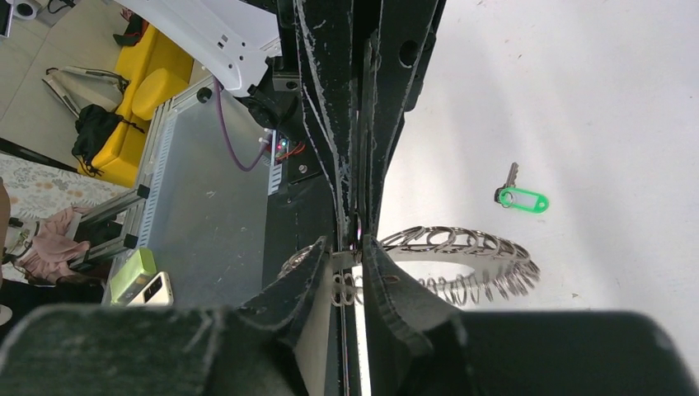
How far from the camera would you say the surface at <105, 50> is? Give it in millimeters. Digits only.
2597
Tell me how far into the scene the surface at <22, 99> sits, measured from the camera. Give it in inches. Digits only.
83.6
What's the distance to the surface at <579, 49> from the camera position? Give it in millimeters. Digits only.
421
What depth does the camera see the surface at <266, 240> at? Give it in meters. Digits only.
0.560
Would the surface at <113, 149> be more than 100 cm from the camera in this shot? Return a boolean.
True
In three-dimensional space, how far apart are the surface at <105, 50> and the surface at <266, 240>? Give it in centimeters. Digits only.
288.2
